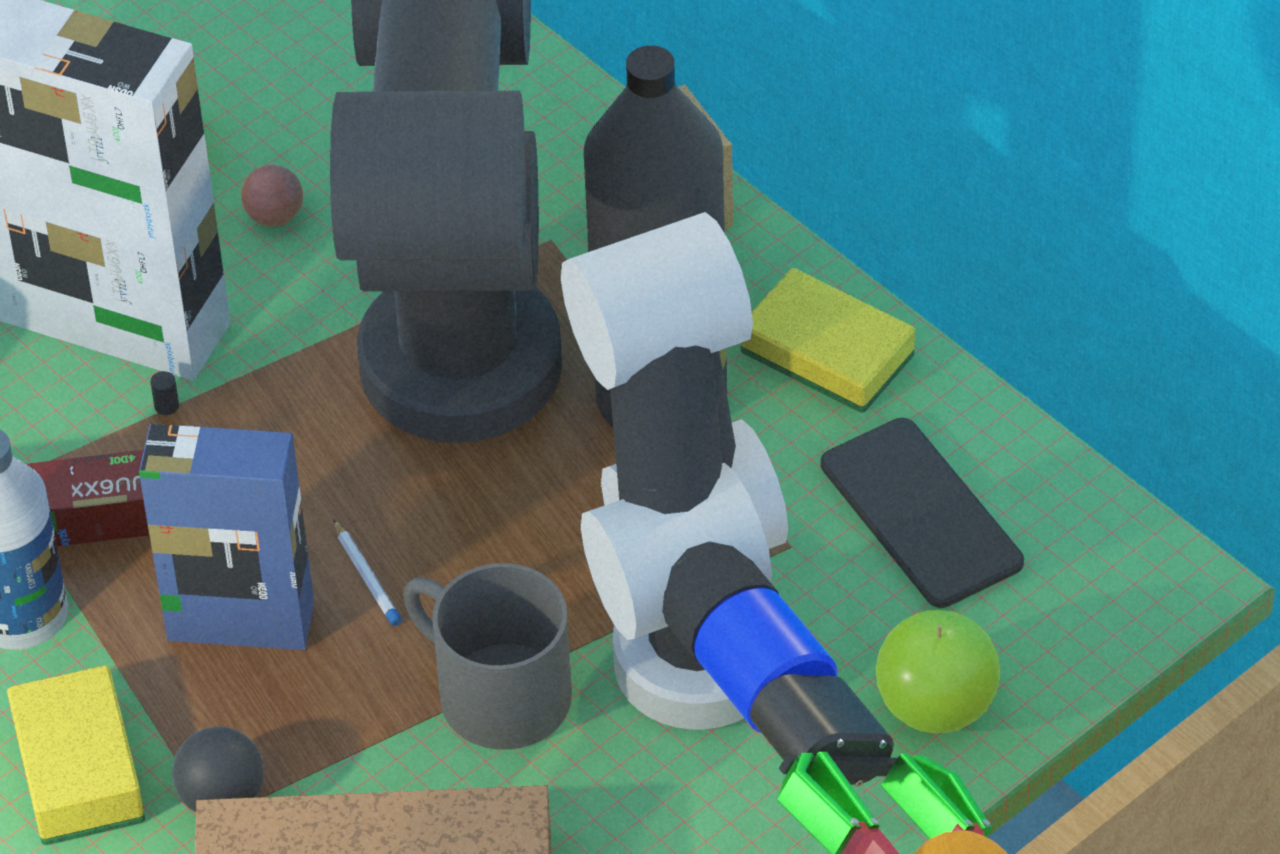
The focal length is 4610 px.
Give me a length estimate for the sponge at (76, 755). around 0.11m
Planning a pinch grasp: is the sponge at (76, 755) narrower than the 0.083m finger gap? yes
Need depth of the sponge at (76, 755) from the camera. around 2.85m
